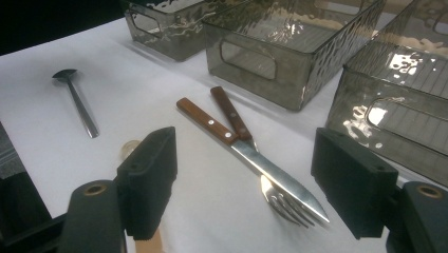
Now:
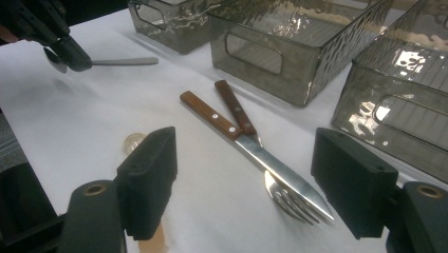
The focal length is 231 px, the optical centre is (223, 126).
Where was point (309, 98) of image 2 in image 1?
[303, 102]
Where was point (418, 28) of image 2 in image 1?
[409, 32]
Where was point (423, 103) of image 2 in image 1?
[413, 106]
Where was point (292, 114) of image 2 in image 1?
[287, 118]
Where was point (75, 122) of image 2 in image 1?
[73, 131]
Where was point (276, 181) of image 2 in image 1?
[272, 186]
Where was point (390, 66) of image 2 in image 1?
[383, 70]
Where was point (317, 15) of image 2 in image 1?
[310, 21]
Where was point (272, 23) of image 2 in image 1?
[266, 30]
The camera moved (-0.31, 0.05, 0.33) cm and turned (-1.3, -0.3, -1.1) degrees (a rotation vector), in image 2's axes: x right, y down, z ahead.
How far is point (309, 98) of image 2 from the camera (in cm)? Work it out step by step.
In image 1: (303, 102)
Lens distortion: small
With the camera's turn undone = (303, 102) rotated by (1.3, 0.3, 1.1) degrees = (305, 98)
Disparity in x = 305 - 309 = -4 px, too small to triangulate
Estimated depth ≈ 26.3 cm
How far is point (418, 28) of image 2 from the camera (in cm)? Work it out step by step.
In image 1: (409, 32)
Lens distortion: small
With the camera's turn undone = (409, 32) rotated by (1.3, 0.3, 1.1) degrees = (415, 29)
Disparity in x = 415 - 418 = -3 px, too small to triangulate
Estimated depth ≈ 34.4 cm
